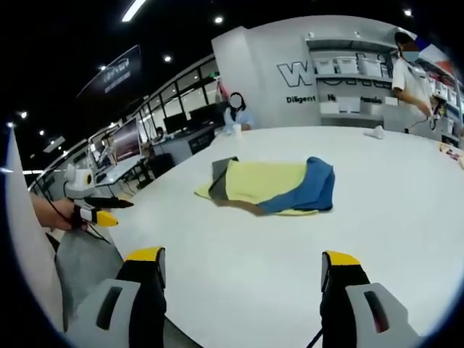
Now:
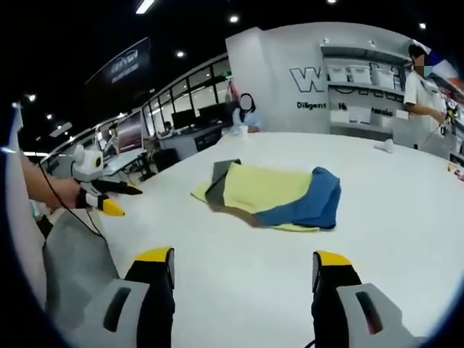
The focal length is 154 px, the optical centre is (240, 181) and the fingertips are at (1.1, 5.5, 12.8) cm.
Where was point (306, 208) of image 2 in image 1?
[304, 194]
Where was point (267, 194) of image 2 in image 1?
[267, 186]
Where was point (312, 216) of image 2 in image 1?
[311, 201]
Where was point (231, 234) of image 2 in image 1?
[238, 224]
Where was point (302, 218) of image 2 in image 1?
[302, 203]
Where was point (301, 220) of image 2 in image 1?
[301, 204]
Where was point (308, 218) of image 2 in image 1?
[307, 203]
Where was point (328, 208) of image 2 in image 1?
[324, 192]
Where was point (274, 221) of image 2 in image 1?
[276, 208]
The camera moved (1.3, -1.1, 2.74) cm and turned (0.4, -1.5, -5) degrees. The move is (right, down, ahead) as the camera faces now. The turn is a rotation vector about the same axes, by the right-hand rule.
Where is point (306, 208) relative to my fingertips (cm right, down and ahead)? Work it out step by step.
In image 1: (304, 194)
Lens distortion: small
Without the rotation = (304, 194) rotated by (-0.4, 1.5, 5) degrees = (307, 201)
Shift in y = 201 − 208 = -7 px, too small to triangulate
Depth ≈ 29.8 cm
Right of the camera ≈ 13.7 cm
Down from the camera ≈ 5.7 cm
Offset = (right, down, depth) − fingertips = (13.7, 5.7, 29.8) − (1.1, 5.5, 12.8) = (12.6, 0.2, 17.0) cm
Would closing now pinch that exact spot? no
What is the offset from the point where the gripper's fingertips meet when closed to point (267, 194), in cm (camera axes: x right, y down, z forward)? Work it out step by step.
In image 1: (267, 186)
Lens distortion: small
Without the rotation = (267, 186) rotated by (-0.4, 1.5, 5) degrees = (271, 190)
Shift in x = 271 − 267 = 4 px, too small to triangulate
Depth ≈ 38.7 cm
Right of the camera ≈ 6.9 cm
Down from the camera ≈ 3.4 cm
Offset = (right, down, depth) − fingertips = (6.9, 3.4, 38.7) − (1.1, 5.5, 12.8) = (5.8, -2.1, 25.9) cm
Would closing now pinch that exact spot? no
